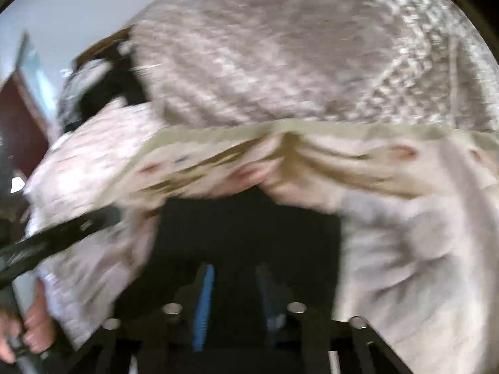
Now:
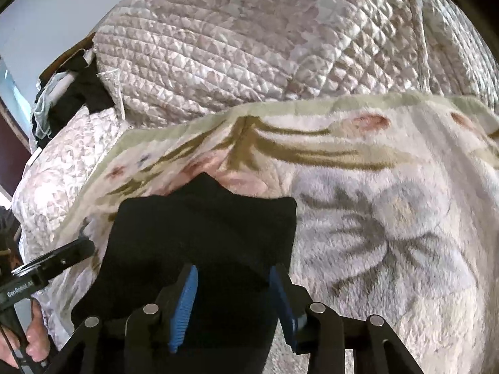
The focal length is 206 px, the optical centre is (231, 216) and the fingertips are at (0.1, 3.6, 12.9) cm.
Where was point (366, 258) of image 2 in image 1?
[398, 273]
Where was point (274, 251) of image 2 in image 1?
[322, 262]
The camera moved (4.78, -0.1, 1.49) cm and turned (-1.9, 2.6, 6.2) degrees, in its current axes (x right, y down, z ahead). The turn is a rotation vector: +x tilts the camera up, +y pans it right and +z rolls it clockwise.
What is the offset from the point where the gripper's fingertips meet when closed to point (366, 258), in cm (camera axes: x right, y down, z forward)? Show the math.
Match in image 1: (398, 273)
Lens distortion: too large to triangulate
Depth: about 13.0 cm
Right of the camera: about 10.3 cm
Down from the camera: about 3.2 cm
Offset = (right, down, depth) - fingertips = (10.3, 3.2, 13.0) - (0.1, 3.6, 12.9) = (10.2, -0.4, 0.1) cm
Is that point where the fingertips would close? no
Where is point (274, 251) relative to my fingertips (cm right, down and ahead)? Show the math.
Match in image 1: (322, 262)
Lens distortion: too large to triangulate
Depth: about 15.2 cm
Right of the camera = (x - centre x) * depth / focal length = (274 - 231) * 15.2 / 206 = 3.2 cm
Down from the camera = (y - centre y) * depth / focal length = (251 - 216) * 15.2 / 206 = 2.6 cm
Offset = (right, down, depth) - fingertips = (3.2, 2.6, 15.2) - (0.1, 3.6, 12.9) = (3.1, -1.0, 2.3) cm
Is that point where the fingertips would close? no
